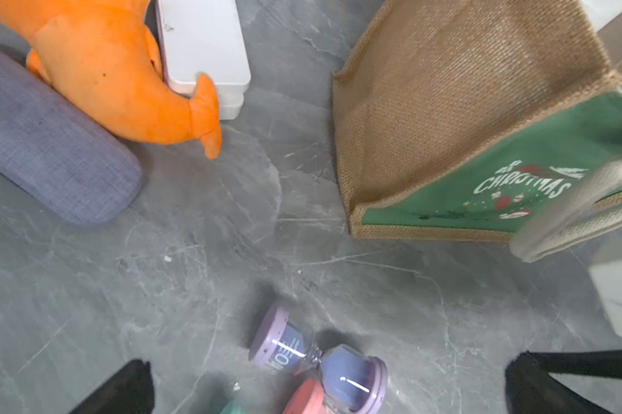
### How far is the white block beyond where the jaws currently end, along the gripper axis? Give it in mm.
272 mm.

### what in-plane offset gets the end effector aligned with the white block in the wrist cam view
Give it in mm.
Left 114 mm and up 61 mm.

